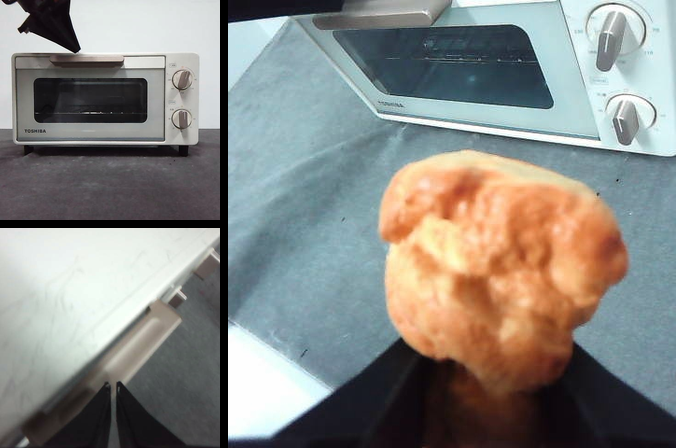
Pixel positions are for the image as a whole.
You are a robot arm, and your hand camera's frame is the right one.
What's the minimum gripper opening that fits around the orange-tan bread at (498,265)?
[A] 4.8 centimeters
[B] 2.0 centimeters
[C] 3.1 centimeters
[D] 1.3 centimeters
A

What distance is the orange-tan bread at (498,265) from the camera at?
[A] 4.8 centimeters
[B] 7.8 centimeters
B

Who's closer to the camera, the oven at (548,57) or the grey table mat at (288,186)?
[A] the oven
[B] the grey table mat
A

